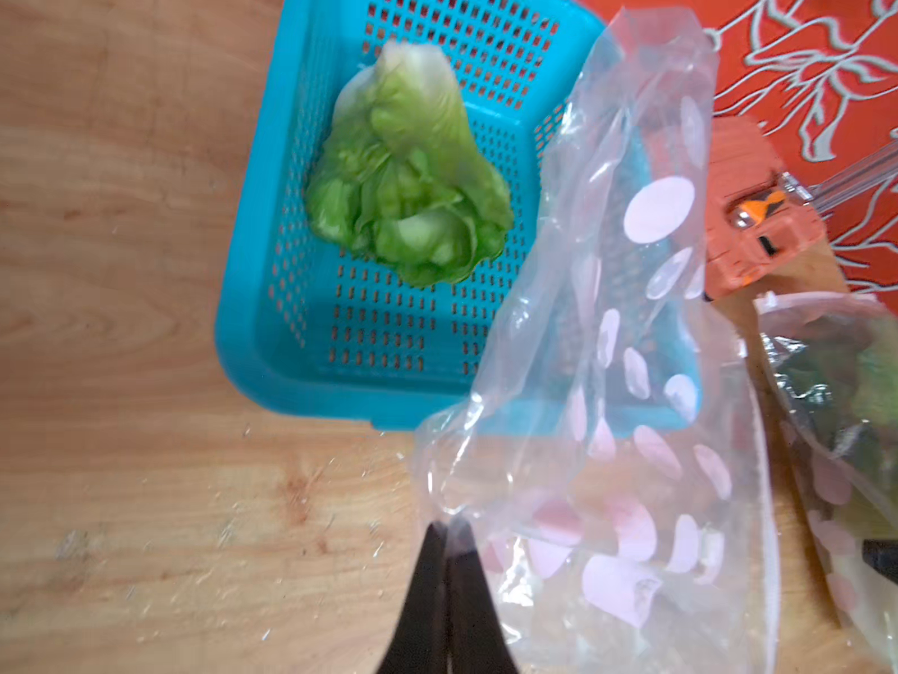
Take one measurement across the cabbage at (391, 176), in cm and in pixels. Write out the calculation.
True size ≈ 11.7 cm
Edge pixels: (310, 216), (473, 138)
Size in pixels = √((473 - 310)² + (216 - 138)²) = 181 px
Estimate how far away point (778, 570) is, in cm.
33.2
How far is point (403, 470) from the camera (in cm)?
25.0
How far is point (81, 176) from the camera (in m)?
0.235
